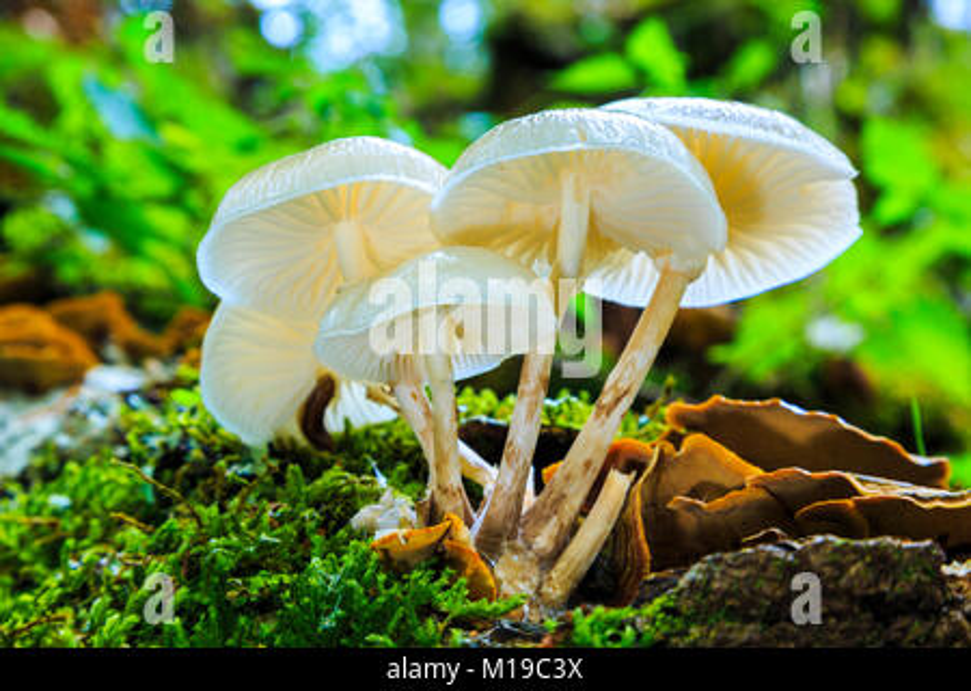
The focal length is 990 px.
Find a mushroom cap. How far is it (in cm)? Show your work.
Location: (613, 180)
Edge pixels: (445, 184), (715, 197)
Size in the image = sqrt((715 - 445)**2 + (197 - 184)**2) = 270 px
True size ~ 4.7 cm
Depth = focal length * true size / size in the image = 990 * 4.7 / 270 = 17.2 cm
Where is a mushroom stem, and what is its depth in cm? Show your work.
Location: (603, 422)
Edge pixels: (538, 553), (680, 273)
Size in the image = sqrt((680 - 538)**2 + (553 - 273)**2) = 314 px
True size ~ 5.8 cm
Depth = focal length * true size / size in the image = 990 * 5.8 / 314 = 18.3 cm
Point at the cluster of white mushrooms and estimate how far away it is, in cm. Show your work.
Location: (503, 234)
Edge pixels: (206, 383), (853, 175)
Size in the image = sqrt((853 - 206)**2 + (383 - 175)**2) = 680 px
True size ~ 12.7 cm
Depth = focal length * true size / size in the image = 990 * 12.7 / 680 = 18.5 cm
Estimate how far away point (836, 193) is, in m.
0.189
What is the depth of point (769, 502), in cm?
16.8
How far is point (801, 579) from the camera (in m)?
0.146
